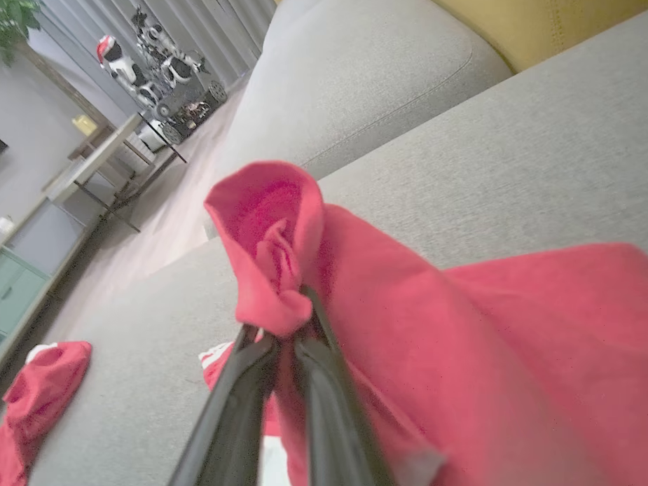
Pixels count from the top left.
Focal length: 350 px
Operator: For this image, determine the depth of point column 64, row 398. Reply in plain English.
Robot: The distance between the lens and point column 64, row 398 is 14.7 inches.
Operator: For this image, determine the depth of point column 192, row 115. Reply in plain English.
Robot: The distance between the lens and point column 192, row 115 is 122.1 inches.
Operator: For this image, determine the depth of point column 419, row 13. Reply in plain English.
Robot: The distance between the lens and point column 419, row 13 is 26.5 inches.
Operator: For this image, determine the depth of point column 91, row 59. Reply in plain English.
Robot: The distance between the lens and point column 91, row 59 is 128.2 inches.
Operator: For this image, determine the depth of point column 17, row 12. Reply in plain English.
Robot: The distance between the lens and point column 17, row 12 is 94.9 inches.
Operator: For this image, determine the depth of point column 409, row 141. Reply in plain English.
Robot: The distance between the lens and point column 409, row 141 is 14.3 inches.
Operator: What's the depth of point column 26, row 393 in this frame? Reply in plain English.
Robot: The distance between the lens and point column 26, row 393 is 14.2 inches.
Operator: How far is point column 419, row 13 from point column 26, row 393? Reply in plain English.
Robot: Between point column 419, row 13 and point column 26, row 393, the distance is 33.8 inches.
